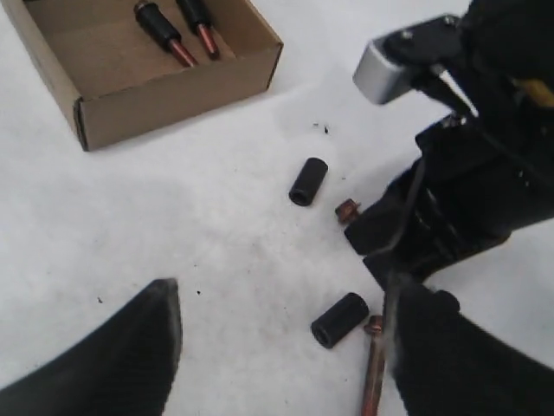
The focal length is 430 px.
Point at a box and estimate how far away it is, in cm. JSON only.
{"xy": [174, 94], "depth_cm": 27.7}
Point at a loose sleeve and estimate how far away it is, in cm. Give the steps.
Position in the image: (338, 321)
Endpoints: (316, 340), (363, 301)
Span in the image = sqrt((363 - 316)**2 + (340 - 301)**2) = 61 px
Actual span ~ 3.6 cm
Distance = focal length * actual span / span in the image = 430 * 3.6 / 61 = 25.4 cm
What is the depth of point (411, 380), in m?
0.10
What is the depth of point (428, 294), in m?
0.10
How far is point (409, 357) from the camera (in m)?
0.10
